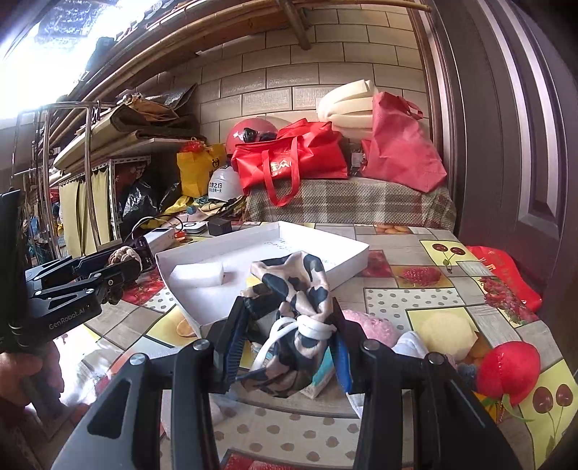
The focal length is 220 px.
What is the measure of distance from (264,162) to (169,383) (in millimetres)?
750

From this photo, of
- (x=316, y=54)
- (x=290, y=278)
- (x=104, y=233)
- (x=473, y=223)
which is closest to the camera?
(x=290, y=278)

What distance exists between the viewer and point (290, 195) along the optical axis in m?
0.704

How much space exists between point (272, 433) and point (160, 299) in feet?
0.857

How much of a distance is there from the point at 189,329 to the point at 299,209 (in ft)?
1.951

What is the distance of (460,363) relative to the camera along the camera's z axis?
143 mm

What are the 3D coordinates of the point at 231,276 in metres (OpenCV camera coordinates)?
(-0.093, 0.052, 0.368)

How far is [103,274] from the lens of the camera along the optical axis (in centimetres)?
13.8

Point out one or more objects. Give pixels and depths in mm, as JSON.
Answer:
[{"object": "white tray", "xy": [361, 250], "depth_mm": 349}]

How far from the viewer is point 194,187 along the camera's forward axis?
3.104 feet

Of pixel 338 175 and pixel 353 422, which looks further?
pixel 338 175

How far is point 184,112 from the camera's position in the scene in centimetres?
103.5

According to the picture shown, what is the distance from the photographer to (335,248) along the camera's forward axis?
41.6 centimetres

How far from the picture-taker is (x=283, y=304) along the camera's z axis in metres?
0.109

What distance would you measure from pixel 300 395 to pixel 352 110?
823 millimetres

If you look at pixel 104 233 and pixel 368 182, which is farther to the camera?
pixel 104 233

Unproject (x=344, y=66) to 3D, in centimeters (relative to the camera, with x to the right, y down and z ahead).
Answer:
(28.4, -87.8, 81.1)

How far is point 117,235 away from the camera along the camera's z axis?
931 millimetres
